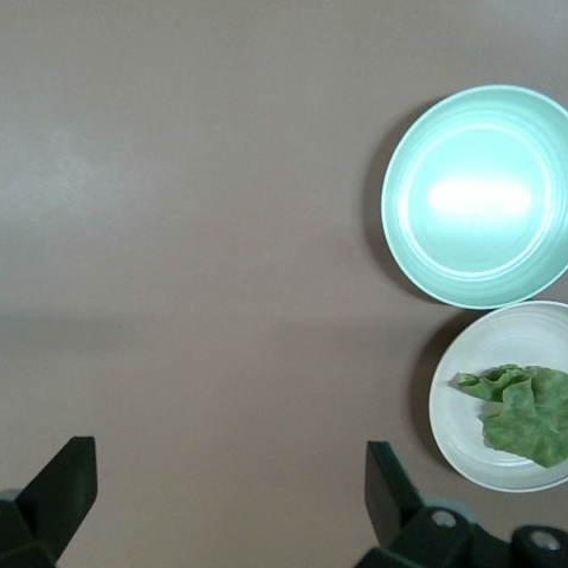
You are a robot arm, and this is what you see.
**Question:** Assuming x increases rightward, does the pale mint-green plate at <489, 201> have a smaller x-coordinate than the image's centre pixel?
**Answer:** No.

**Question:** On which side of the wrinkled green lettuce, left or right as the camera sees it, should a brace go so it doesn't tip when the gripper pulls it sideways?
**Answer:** Left.

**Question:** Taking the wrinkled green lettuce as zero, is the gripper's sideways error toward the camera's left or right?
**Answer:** Left.

